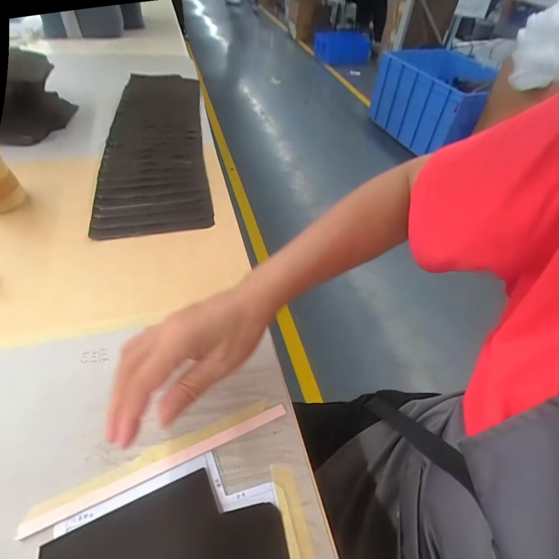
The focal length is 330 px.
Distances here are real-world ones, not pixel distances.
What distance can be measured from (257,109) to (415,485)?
8.639 ft

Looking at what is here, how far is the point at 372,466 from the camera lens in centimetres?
39.1

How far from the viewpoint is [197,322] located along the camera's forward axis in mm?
252

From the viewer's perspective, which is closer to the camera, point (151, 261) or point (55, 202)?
point (151, 261)

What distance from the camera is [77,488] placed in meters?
0.271

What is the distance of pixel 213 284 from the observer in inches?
16.70

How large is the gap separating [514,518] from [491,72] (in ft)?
7.988

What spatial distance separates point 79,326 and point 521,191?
0.418m

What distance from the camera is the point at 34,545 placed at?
0.800 feet

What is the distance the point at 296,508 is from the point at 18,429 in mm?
250

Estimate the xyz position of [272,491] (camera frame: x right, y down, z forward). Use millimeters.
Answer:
(-6, 175, 276)

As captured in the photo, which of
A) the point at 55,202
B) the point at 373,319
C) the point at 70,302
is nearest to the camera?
the point at 70,302

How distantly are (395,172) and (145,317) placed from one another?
0.317 meters

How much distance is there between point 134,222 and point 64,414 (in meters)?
0.272

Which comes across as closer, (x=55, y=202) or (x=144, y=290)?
(x=144, y=290)

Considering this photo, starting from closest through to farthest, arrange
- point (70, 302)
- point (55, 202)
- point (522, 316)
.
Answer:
point (522, 316) < point (70, 302) < point (55, 202)

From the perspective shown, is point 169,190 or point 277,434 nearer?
point 277,434

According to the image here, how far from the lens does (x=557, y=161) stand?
0.195m

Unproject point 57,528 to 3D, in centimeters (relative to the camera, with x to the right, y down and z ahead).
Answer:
(-16.7, 18.8, 25.2)

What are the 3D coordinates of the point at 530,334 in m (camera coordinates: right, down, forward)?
(0.167, 0.036, 0.222)

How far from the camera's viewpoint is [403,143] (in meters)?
2.325

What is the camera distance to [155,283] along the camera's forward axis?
0.414m

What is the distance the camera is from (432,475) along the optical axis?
30.7 centimetres
